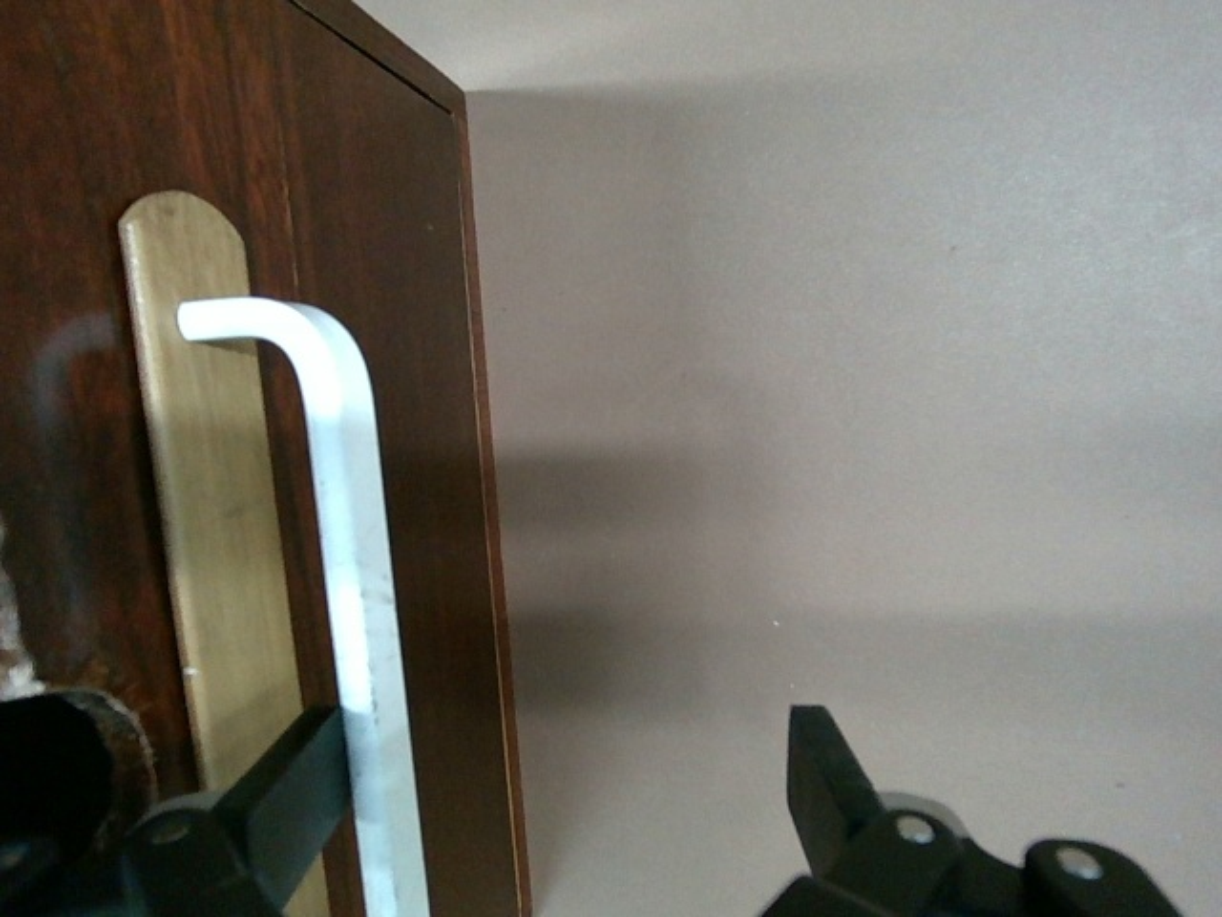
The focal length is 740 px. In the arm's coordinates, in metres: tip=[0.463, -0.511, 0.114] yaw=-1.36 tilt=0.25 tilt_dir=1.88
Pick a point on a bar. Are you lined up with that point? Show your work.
Bar: pixel (354, 574)
Going straight down, the gripper lands at: (669, 592)
Error right in the picture ≈ -0.030 m
Error up in the picture ≈ 0.046 m
Picture right, in the arm's axes = (cos(yaw), sin(yaw)) = (cos(-1.36), sin(-1.36)) = (0.209, -0.978)
Picture up, in the arm's axes = (-sin(yaw), cos(yaw)) = (0.978, 0.209)
Move = error right × picture right + error up × picture up = -0.030 × (0.209, -0.978) + 0.046 × (0.978, 0.209) = (0.039, 0.039) m
New position = tip + move = (0.463, -0.511) + (0.039, 0.039) = (0.502, -0.472) m
Distance to move = √(0.039² + 0.039²) = 0.055 m
Lined up (within 0.02 m)? 0.055 ≥ 0.02, so no
